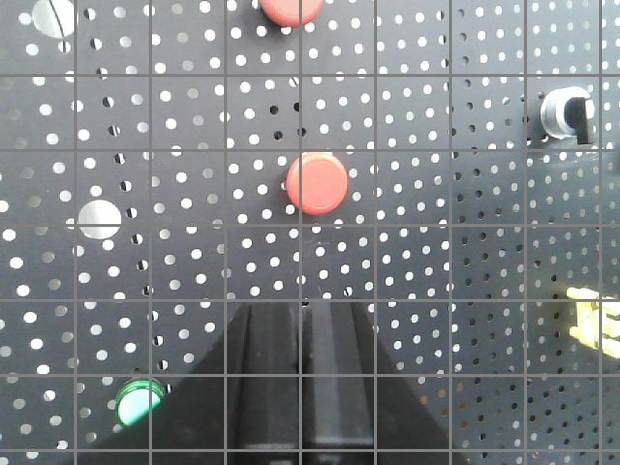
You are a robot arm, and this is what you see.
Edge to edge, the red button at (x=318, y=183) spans 3.8 centimeters.
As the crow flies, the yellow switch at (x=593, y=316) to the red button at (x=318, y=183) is 23.6 centimeters.
